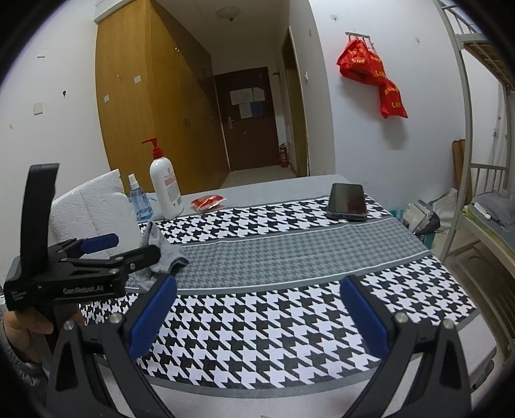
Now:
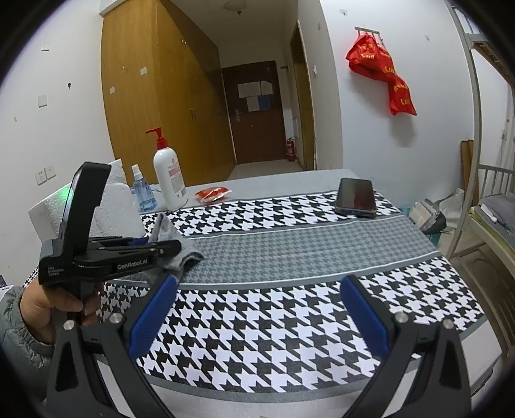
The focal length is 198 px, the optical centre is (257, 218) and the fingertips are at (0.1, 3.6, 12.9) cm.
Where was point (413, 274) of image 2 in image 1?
[404, 273]
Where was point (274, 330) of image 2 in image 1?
[271, 329]
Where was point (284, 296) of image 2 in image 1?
[279, 298]
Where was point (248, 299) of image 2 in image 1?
[245, 301]
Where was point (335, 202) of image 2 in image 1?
[327, 207]
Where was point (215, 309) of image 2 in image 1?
[214, 312]
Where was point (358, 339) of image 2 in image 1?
[351, 335]
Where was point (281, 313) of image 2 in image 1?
[277, 314]
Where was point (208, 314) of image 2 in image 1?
[208, 317]
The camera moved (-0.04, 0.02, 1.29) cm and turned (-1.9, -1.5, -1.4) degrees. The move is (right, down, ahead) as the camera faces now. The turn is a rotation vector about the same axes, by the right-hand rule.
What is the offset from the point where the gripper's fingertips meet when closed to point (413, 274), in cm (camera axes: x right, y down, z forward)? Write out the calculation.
Match in image 1: (404, 273)
Lens distortion: too large to triangulate
Depth by eye ≈ 17.7 cm
Right of the camera ≈ 18.9 cm
Down from the camera ≈ 6.7 cm
Offset = (right, down, depth) - fingertips = (18.9, 6.7, 17.7) - (0.1, 3.6, 12.9) = (18.8, 3.1, 4.8) cm
Between the fingers? no
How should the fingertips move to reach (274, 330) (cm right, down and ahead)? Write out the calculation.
Match in image 1: (271, 329)
Lens distortion: too large to triangulate
Depth by eye ≈ 16.2 cm
Right of the camera ≈ 1.5 cm
Down from the camera ≈ 10.3 cm
Offset = (right, down, depth) - fingertips = (1.5, 10.3, 16.2) - (0.1, 3.6, 12.9) = (1.4, 6.7, 3.3) cm
Between the fingers? no
